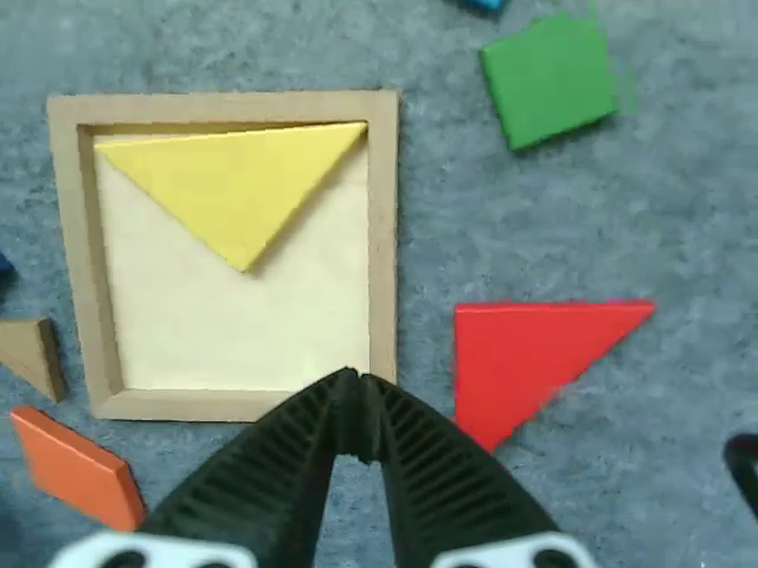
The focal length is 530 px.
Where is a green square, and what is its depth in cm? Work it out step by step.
Position in the image: (550, 79)
Endpoints: (532, 25), (570, 129)
Apparent size = √((570 − 532)² + (129 − 25)²) = 111 px
Actual size ≈ 3.3 cm
Depth = focal length × actual size ÷ apparent size = 530 × 3.3 ÷ 111 = 15.8 cm
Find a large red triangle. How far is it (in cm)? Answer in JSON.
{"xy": [521, 346], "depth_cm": 18.7}
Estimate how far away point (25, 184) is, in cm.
20.2
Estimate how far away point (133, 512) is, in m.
0.223
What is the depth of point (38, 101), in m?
0.195
